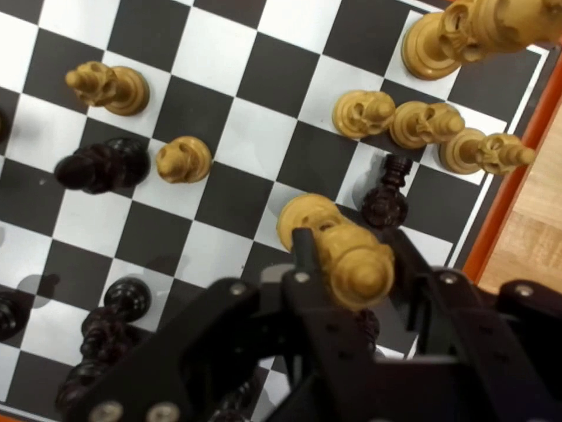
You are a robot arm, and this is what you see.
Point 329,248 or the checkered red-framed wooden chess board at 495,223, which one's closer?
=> point 329,248
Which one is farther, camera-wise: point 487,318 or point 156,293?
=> point 156,293
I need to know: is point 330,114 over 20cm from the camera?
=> yes
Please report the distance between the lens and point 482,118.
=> 26.0cm
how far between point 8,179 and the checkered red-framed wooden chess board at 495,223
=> 30.5cm
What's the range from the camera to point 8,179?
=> 26.0cm
